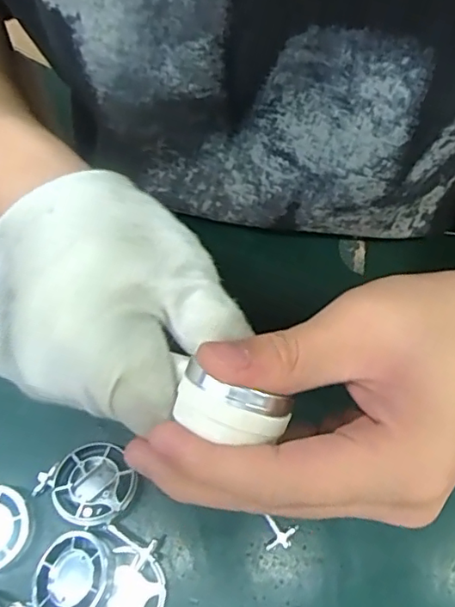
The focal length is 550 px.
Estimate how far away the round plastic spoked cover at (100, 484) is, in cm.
26.8
